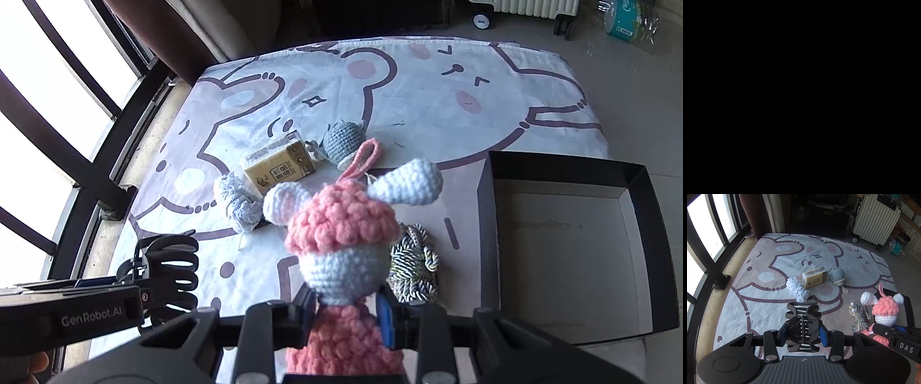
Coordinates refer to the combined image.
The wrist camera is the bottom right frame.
2.8cm wide hole, the blue-white knit roll at (798, 289) pass or not No
Report the longest visible dimension of the blue-white knit roll at (798, 289). In cm, please. Reply in plain English. In the real world, the longest dimension of the blue-white knit roll at (798, 289) is about 8.4cm.
